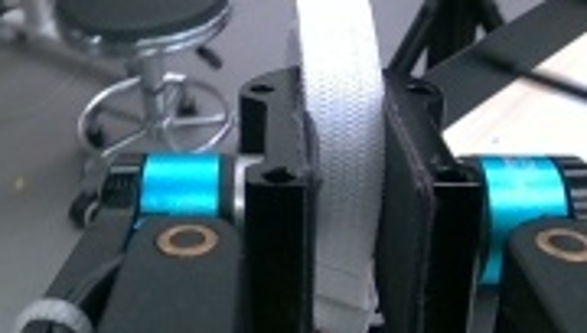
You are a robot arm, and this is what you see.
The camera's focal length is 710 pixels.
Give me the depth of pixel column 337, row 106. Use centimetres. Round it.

10 centimetres

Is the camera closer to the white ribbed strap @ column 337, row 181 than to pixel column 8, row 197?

yes

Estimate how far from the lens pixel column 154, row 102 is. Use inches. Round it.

58 inches

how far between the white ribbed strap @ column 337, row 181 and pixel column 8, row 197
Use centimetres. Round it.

151 centimetres

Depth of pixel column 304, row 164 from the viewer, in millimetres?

81 millimetres

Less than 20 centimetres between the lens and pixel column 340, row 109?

yes

